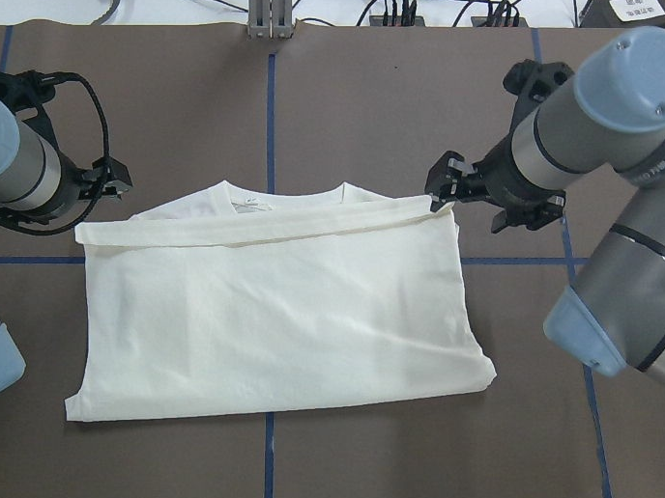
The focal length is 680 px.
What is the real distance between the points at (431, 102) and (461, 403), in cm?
45.3
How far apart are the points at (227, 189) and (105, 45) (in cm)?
32.3
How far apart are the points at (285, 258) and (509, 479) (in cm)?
39.3
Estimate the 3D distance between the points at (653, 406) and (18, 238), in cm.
83.9
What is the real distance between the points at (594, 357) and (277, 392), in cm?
36.8
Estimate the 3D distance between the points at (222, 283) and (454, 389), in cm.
32.2
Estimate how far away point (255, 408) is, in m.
0.817
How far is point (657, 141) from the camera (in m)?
0.520
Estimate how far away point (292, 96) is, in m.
0.992
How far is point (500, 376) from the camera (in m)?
0.844
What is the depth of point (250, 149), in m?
0.968
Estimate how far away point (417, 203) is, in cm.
91.3
